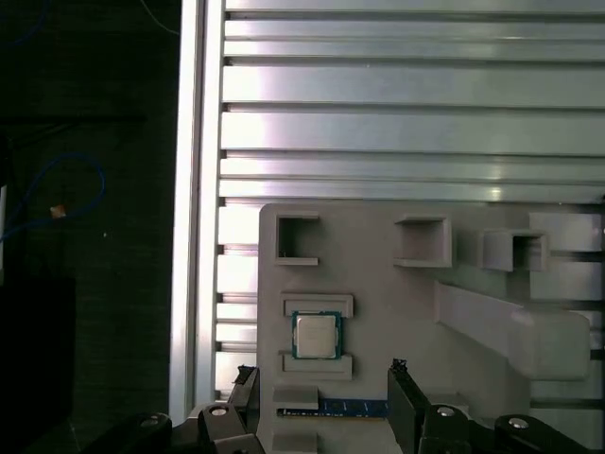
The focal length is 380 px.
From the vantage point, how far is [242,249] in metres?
0.313

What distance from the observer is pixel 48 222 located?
1.191 meters

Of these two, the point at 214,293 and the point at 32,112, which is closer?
the point at 214,293

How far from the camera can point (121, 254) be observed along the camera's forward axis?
1.182 metres

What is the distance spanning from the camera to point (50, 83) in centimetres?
121.6

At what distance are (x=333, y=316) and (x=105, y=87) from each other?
1.258 m

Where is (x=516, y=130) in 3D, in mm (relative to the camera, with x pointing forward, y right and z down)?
(310, 179, -84)

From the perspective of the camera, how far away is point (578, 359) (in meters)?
0.158

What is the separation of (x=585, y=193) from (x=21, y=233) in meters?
1.443

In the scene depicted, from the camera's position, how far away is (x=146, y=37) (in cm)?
121.1

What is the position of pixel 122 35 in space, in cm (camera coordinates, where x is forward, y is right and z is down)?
(121.5, -59.3, -64.4)

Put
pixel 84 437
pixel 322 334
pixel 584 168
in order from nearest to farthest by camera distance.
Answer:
pixel 322 334 < pixel 584 168 < pixel 84 437

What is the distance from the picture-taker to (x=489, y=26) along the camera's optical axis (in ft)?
1.030

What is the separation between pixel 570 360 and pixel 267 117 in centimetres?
26.2

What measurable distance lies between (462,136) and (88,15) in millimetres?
1396

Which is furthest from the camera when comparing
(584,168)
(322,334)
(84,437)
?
(84,437)

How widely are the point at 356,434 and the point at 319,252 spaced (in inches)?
5.84

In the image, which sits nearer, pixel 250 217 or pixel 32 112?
pixel 250 217

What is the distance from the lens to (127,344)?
45.94 inches

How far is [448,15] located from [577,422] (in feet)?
1.156

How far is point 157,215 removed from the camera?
1185 millimetres

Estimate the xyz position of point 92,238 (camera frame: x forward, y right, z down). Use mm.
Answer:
(1187, -674, 23)
